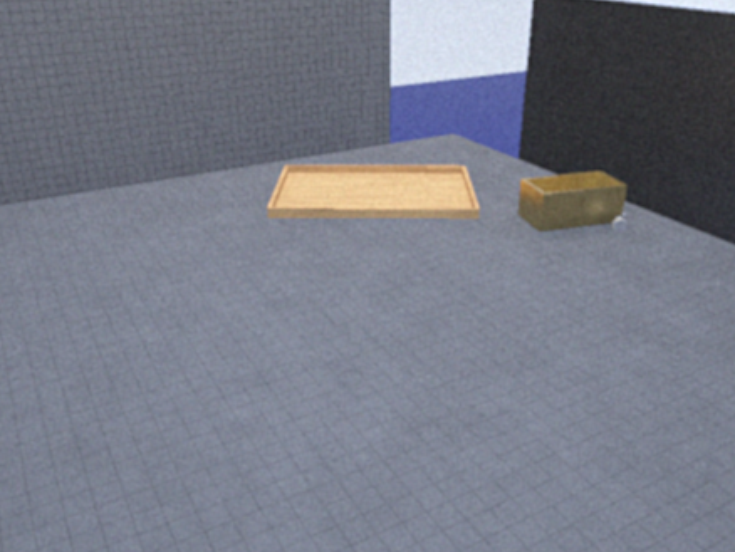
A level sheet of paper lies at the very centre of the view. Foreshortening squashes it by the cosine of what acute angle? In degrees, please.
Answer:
Around 63°.
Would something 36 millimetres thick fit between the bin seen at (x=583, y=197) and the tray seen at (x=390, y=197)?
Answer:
Yes.
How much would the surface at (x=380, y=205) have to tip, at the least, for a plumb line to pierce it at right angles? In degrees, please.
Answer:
Around 5°.
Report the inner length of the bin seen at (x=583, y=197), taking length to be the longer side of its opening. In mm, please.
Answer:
Around 120 millimetres.
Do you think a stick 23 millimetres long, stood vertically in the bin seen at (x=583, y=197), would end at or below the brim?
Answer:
Yes.
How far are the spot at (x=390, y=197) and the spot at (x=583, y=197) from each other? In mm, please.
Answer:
Around 292 millimetres.
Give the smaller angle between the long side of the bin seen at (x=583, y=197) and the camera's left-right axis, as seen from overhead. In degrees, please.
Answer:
Around 15°.
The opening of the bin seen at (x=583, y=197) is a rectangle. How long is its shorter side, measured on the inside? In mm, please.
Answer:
Around 57 millimetres.
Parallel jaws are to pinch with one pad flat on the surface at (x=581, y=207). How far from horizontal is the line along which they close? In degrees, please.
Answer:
Around 0°.
